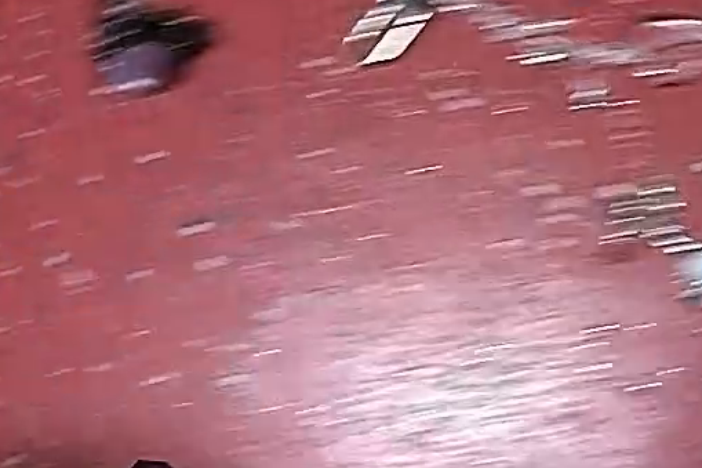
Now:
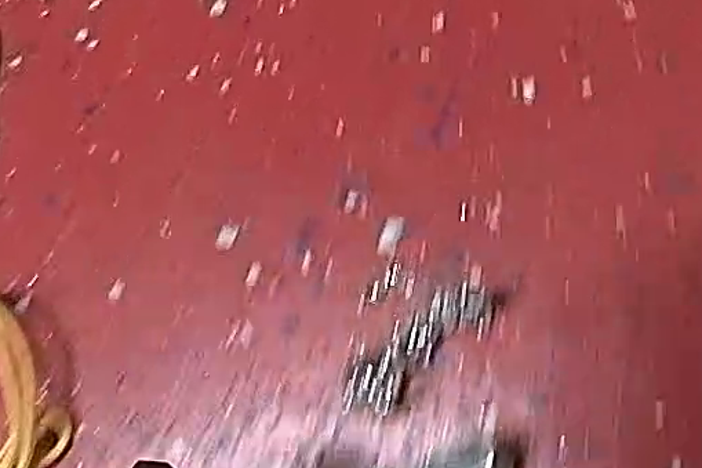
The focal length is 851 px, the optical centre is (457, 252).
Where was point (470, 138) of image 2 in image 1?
out of view
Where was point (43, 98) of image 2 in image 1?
out of view
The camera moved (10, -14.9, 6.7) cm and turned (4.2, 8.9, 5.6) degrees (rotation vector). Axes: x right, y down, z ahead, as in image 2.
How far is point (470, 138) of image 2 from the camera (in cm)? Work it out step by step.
Same point in image 1: out of view, so can't triangulate
Depth by eye ≈ 16.2 cm
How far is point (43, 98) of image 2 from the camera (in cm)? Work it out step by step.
Same point in image 1: out of view, so can't triangulate
Depth by eye ≈ 18.3 cm
